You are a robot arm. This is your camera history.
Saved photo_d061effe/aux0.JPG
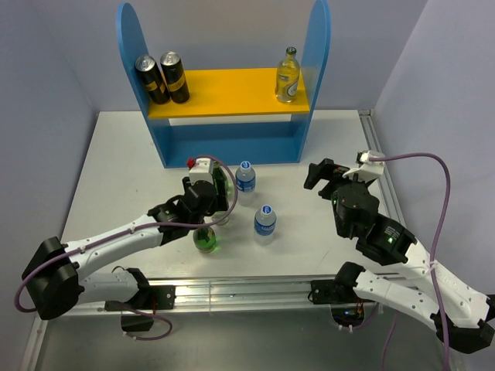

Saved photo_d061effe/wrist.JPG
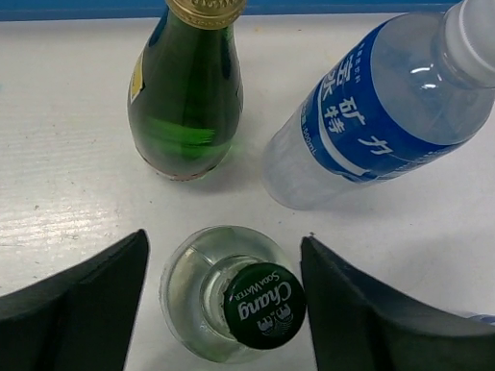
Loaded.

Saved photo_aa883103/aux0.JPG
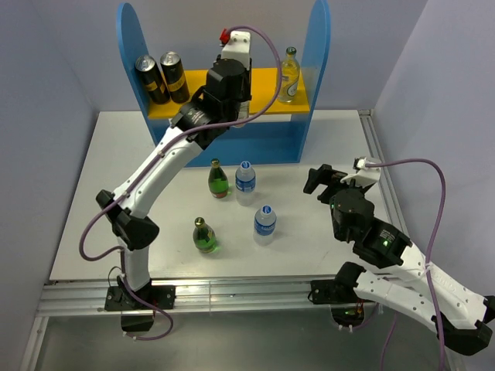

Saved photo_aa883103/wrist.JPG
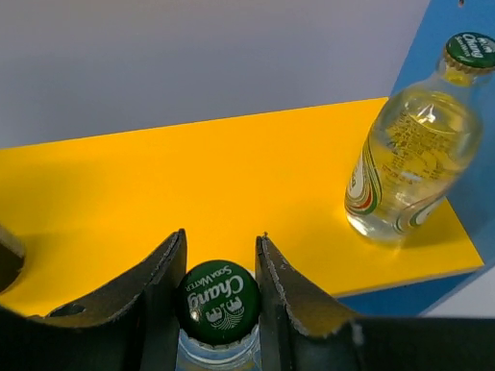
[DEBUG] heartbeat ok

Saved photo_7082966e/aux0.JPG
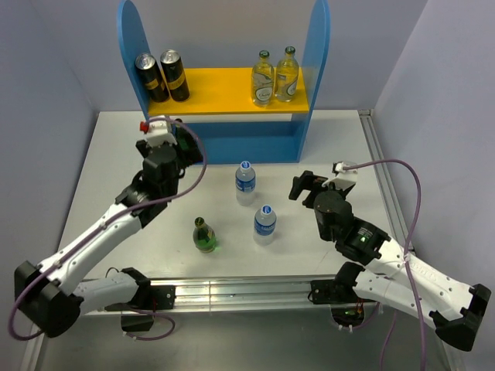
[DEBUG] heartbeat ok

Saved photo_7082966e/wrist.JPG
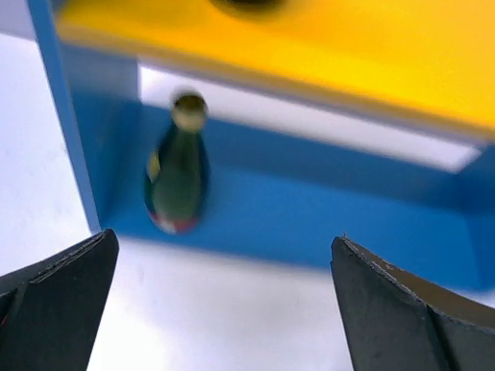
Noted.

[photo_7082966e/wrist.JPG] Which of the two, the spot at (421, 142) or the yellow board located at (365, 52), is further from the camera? spot at (421, 142)
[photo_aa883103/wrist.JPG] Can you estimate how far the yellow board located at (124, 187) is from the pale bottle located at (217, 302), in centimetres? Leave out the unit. 25.3
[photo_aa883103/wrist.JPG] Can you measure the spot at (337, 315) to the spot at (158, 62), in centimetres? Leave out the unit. 41.5
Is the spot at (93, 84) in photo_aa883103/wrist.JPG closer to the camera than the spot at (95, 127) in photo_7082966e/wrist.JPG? nope
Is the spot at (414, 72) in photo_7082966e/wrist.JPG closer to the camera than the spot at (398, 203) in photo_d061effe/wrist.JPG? yep
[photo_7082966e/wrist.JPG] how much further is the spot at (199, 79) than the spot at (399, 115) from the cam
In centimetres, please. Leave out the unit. 32.7
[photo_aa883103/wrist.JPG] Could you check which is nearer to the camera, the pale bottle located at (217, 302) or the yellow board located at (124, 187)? pale bottle
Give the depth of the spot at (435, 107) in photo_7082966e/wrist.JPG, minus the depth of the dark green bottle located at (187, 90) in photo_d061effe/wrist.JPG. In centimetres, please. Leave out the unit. 7.0
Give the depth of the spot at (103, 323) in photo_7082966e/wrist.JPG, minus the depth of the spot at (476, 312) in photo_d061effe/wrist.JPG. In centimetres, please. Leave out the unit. 5.0
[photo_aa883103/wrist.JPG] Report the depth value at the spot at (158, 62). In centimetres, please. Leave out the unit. 43.3
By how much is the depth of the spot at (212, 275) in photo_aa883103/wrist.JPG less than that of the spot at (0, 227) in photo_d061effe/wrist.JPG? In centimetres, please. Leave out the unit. 13.4
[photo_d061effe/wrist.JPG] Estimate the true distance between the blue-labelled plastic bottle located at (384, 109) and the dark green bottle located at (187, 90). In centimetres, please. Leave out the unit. 8.2
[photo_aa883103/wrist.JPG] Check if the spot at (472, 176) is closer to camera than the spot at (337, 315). nope
